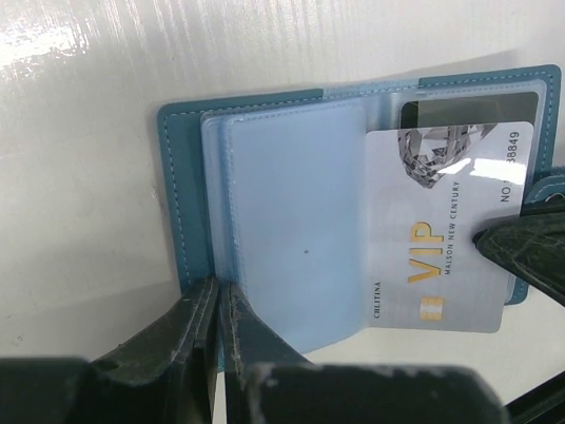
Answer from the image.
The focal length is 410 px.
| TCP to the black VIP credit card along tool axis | 5.4cm |
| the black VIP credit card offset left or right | 10.2cm to the right |
